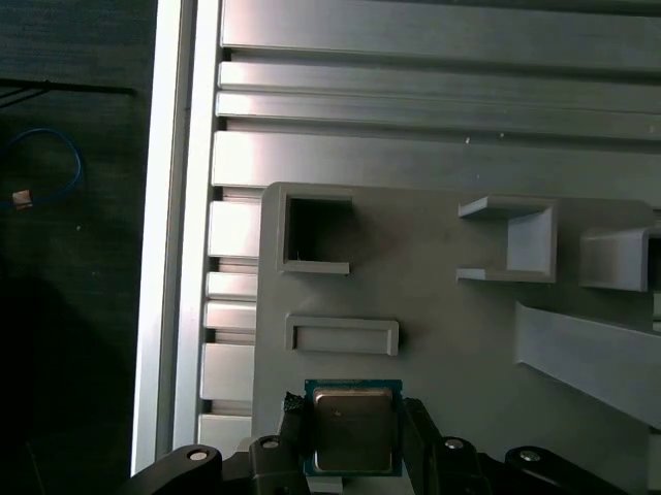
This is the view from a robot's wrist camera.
How much farther from the viewer is the grey tray @ (444, 310) than the cpu @ (350, 438) (millimetres)? 74 mm
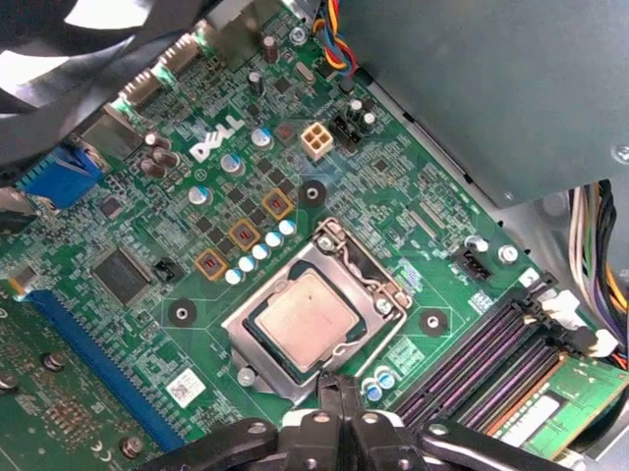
How much farther from the viewer is pixel (427, 330) than pixel (101, 129) (millimetres)? 24 mm
